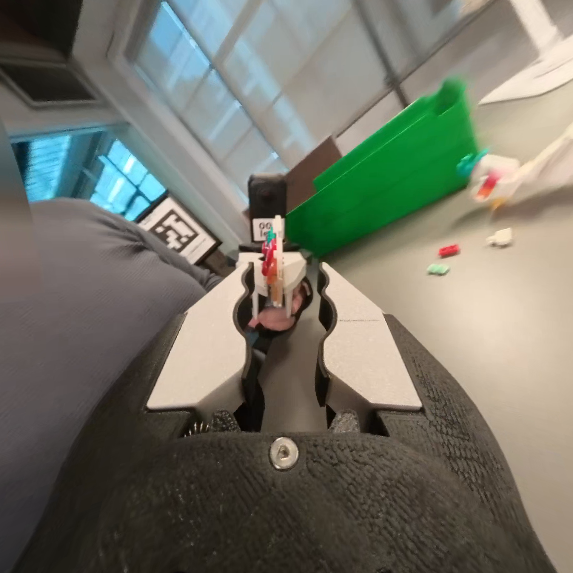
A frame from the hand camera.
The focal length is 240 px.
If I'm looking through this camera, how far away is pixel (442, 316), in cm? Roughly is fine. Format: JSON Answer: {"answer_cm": 18}
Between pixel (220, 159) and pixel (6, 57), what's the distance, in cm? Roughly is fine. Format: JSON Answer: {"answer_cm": 185}
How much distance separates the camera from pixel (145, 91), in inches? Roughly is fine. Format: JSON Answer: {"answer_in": 109}
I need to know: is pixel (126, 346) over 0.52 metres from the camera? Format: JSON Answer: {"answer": false}
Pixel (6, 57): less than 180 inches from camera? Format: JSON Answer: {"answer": true}
